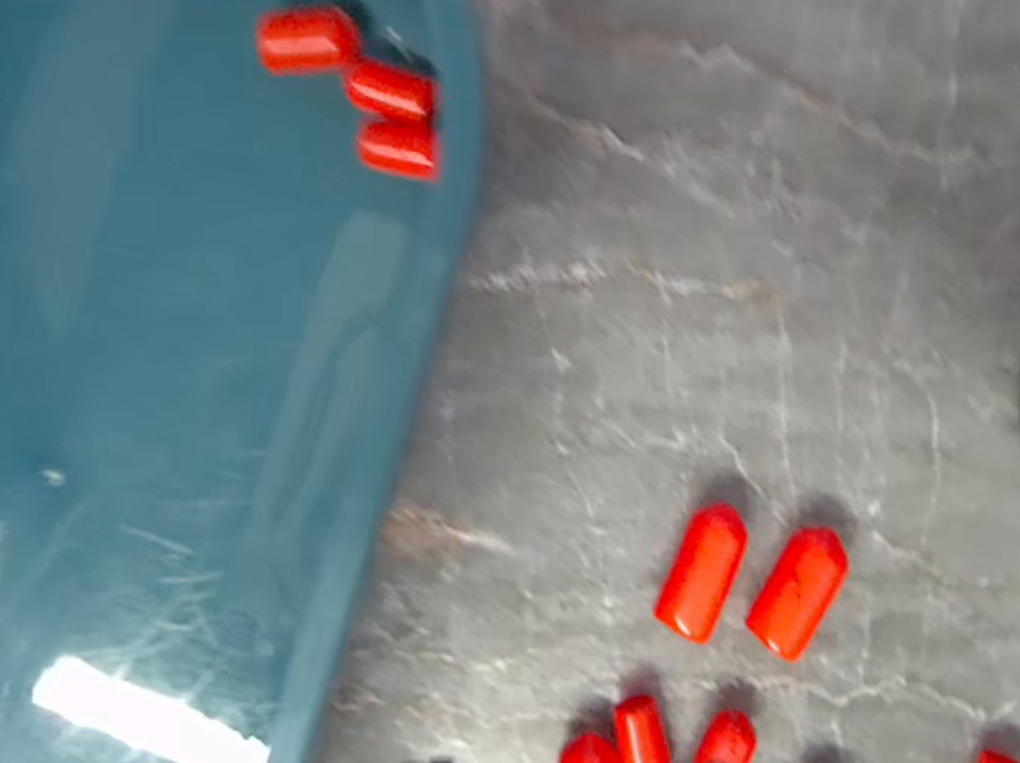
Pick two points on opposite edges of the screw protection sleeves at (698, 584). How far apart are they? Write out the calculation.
True span ≈ 2.4 cm
Edge pixels: (678, 634), (731, 505)
Apparent span = √((731 − 678)² + (634 − 505)²) = 139 px
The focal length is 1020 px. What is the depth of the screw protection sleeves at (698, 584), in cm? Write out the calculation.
Distance = focal length × true span ÷ apparent span = 1020 × 2.4 ÷ 139 = 17.6 cm
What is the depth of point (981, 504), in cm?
19.2
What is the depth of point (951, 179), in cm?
19.5
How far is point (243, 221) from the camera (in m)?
0.209
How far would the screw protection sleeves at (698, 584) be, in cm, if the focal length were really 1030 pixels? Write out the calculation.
Distance = focal length × true span ÷ apparent span = 1030 × 2.4 ÷ 139 = 17.8 cm
